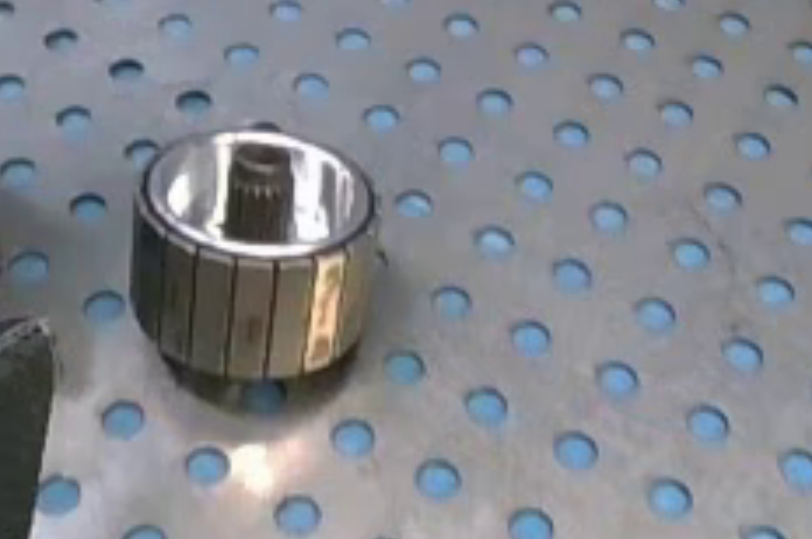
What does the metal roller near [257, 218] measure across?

Approximately 0.034 m.

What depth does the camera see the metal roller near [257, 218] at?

Approximately 0.204 m.

